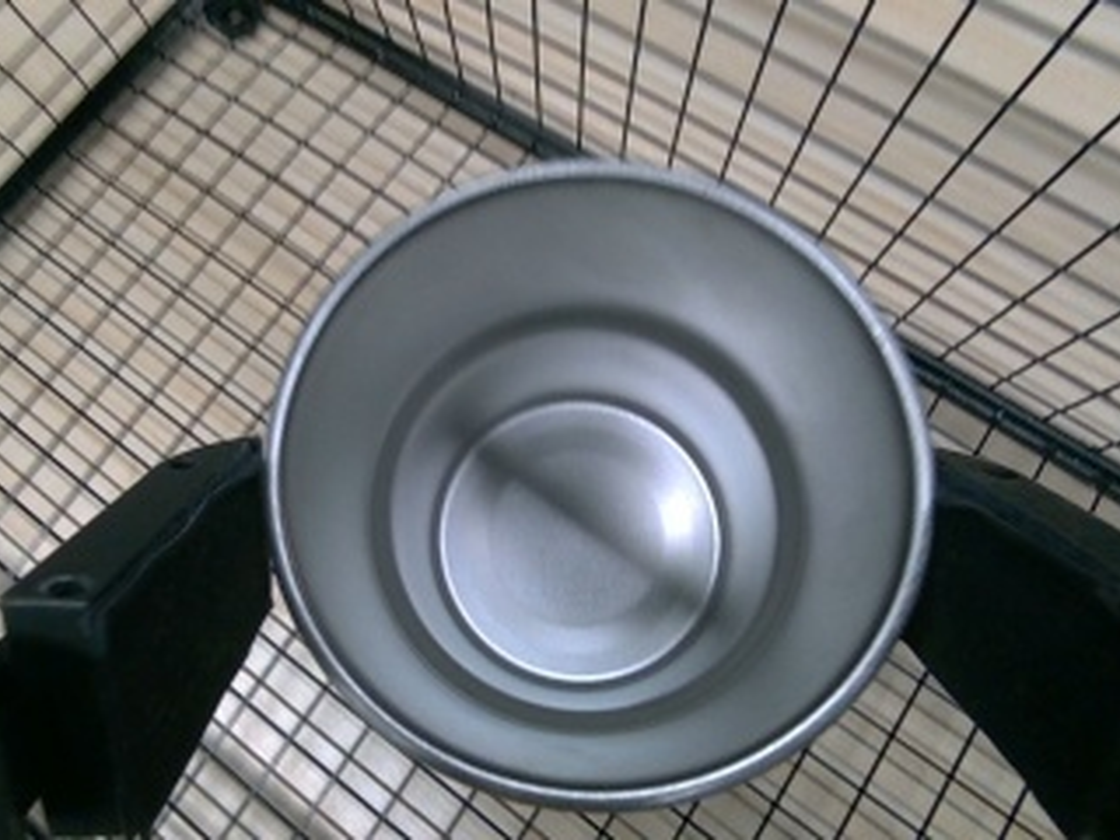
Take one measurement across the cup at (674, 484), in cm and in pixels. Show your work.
Real size ≈ 6.9 cm
Opposite edges: (271, 484), (929, 484)
Size in the image = 929 - 271 = 658 px
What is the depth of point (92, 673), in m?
0.055
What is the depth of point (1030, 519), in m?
0.067
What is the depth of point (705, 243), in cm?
9.0
